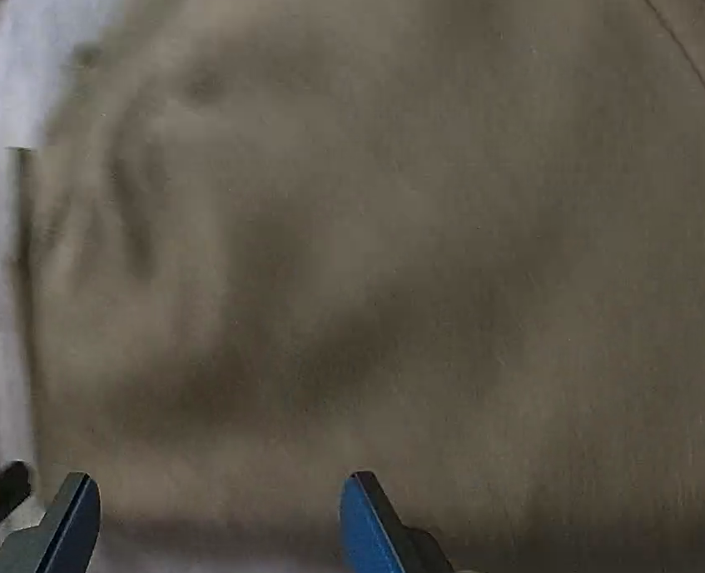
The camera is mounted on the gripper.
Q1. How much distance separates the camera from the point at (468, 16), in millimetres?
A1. 120mm

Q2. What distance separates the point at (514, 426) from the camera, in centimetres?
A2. 12.1cm

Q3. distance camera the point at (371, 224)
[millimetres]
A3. 144mm

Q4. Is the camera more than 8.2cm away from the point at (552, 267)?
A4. Yes

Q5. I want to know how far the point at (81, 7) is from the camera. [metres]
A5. 0.276m

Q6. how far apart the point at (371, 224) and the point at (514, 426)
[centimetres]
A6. 6.6cm

